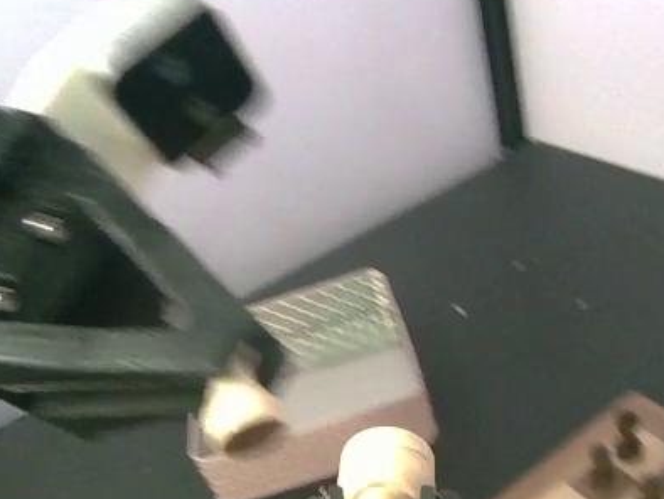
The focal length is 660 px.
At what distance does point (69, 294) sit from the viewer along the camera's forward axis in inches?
6.86

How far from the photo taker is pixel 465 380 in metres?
0.510

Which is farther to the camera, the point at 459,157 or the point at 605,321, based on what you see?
the point at 459,157

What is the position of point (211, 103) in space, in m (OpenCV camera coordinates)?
(-0.038, -0.046, 0.217)

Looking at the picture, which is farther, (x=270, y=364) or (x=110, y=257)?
(x=110, y=257)

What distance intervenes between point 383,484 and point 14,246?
4.74 inches

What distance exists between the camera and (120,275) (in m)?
0.197

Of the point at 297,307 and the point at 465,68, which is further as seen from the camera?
the point at 465,68

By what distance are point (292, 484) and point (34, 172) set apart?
1.150 feet

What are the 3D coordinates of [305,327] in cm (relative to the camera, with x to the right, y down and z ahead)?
(-2.4, 7.3, 60.6)

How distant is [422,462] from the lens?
0.330 feet

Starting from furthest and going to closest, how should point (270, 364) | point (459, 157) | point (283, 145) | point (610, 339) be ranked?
point (459, 157) → point (283, 145) → point (610, 339) → point (270, 364)

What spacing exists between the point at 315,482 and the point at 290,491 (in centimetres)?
2.0

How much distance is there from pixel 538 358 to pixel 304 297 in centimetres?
21.0

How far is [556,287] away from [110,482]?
413 millimetres

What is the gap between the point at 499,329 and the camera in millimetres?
550

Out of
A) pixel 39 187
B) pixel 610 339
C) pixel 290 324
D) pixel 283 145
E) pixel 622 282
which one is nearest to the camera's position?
pixel 39 187

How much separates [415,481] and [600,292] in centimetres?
50.2

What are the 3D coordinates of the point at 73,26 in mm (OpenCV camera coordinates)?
(-237, -204, 630)

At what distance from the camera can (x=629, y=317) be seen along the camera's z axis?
0.515m

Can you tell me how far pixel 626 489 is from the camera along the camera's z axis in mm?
361

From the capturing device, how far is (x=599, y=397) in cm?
45.4

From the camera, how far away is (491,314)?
56.8 cm
